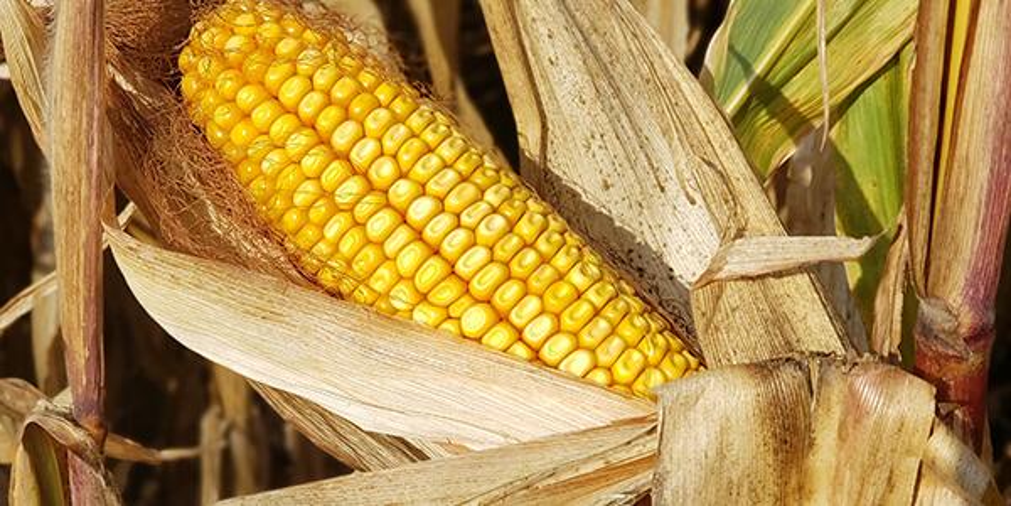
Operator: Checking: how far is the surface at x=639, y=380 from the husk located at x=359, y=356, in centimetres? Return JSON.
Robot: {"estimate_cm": 8.6}
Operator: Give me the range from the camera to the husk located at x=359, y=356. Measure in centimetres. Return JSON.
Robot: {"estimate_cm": 63.8}
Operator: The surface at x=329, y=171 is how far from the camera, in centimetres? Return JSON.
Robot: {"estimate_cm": 65.2}
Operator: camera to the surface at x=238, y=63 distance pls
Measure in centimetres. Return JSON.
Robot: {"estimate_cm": 66.5}
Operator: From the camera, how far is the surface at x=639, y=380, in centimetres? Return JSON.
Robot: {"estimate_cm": 63.9}
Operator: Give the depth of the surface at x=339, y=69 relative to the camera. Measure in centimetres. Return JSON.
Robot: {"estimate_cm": 66.4}
